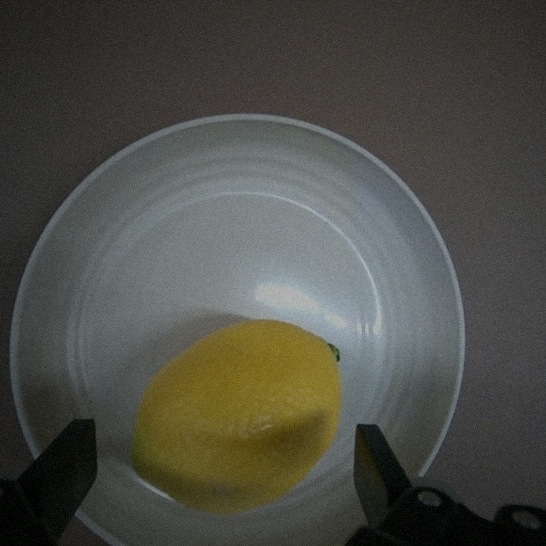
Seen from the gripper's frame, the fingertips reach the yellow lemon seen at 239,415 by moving 0.2 inches to the right, 0.7 inches up and 0.7 inches back.
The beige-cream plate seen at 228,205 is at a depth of 8.0 inches.
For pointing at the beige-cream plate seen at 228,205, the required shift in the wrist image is up.
